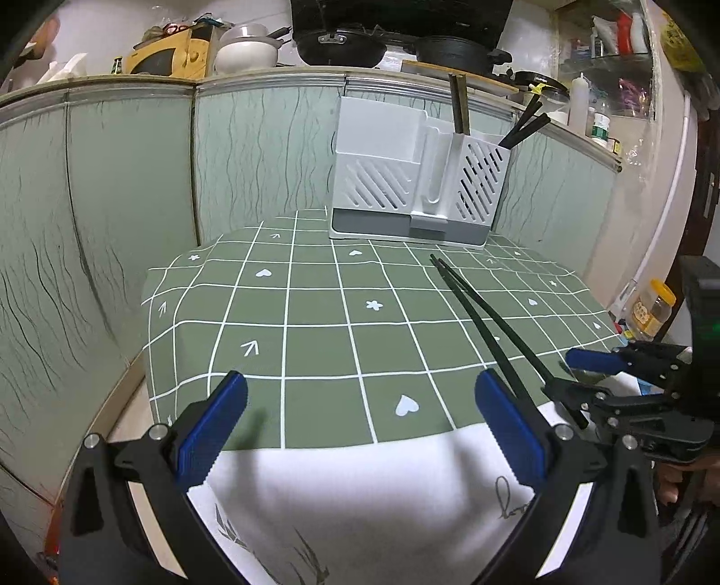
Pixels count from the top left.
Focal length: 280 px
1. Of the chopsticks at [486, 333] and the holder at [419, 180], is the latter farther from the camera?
yes
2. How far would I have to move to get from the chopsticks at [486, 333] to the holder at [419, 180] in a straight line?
My estimate is 21.3 cm.
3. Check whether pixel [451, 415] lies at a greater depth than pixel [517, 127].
no
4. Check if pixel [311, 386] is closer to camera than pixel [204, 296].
yes
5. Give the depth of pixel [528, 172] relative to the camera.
It's about 59.9 cm away.
